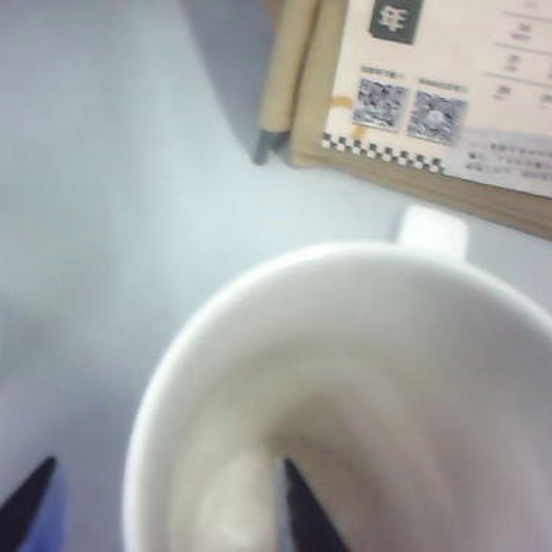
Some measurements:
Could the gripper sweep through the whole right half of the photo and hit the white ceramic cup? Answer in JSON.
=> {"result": "yes"}
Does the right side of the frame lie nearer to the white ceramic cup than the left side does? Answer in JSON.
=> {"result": "yes"}
